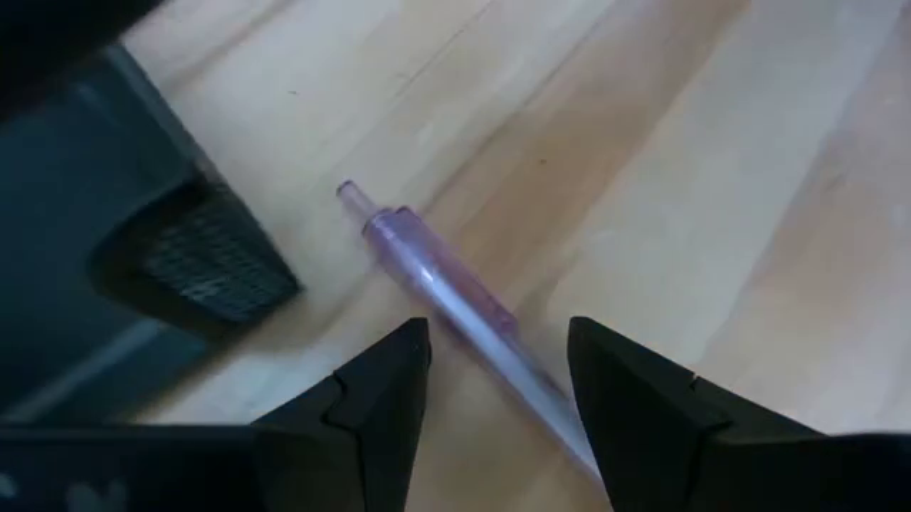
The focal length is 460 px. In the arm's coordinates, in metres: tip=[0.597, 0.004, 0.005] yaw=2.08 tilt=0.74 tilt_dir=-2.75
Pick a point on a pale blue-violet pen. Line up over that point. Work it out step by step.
Pale blue-violet pen: at (444, 289)
Spot straight below the gripper: (501, 341)
Gap right in the image ~ -0.014 m
Gap up in the image ~ 0.009 m
Image right, in the arm's axes = (cos(yaw), sin(yaw)) = (cos(2.08), sin(2.08)) = (-0.487, 0.873)
Image up, in the arm's axes = (-sin(yaw), cos(yaw)) = (-0.873, -0.487)
Move = gap right * image right + gap up * image up = -0.014 * (-0.487, 0.873) + 0.009 * (-0.873, -0.487) = (-0.001, -0.017) m
Target = tip + move = (0.597, 0.004) + (-0.001, -0.017) = (0.596, -0.013) m
Length of the move = sqrt((-0.001)**2 + (-0.017)**2) = 0.017 m
Lined up already (within 0.02 m)? 0.017 < 0.02, so yes
